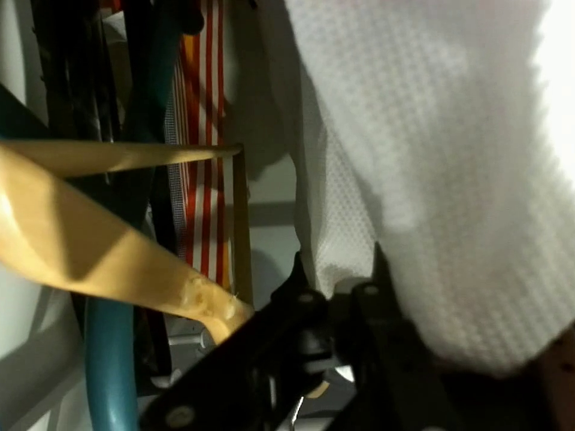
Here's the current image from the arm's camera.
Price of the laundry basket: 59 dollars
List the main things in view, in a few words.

White cloth, black gripper, tan angled object, teal tube, striped item

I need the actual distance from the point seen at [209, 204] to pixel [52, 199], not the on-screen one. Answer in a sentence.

The direct distance between the point seen at [209, 204] and pixel [52, 199] works out to 337 millimeters.

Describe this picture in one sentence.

A close-up view shows white textured cloth by a black gripper, with a tan, angled object, teal tubing and a red-and-white striped item nearby.

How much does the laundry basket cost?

59 dollars

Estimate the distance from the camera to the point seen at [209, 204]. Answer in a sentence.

The range from the camera to the point seen at [209, 204] is 445 millimeters.

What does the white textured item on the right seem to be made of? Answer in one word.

Fabric

